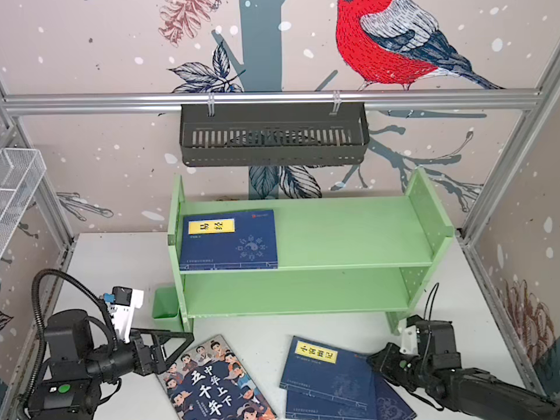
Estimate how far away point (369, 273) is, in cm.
97.7
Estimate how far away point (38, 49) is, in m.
0.863
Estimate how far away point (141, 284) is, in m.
1.088
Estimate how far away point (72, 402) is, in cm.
55.9
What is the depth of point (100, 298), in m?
0.686
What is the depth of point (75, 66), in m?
0.902
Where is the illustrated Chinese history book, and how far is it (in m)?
(223, 410), 0.870 m
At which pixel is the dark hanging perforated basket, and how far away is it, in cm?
(234, 134), 107.7 cm
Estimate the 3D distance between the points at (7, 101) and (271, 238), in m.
0.665
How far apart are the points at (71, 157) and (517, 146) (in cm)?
109.5
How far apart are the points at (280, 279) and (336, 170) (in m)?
0.358
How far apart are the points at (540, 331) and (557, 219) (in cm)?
25.4
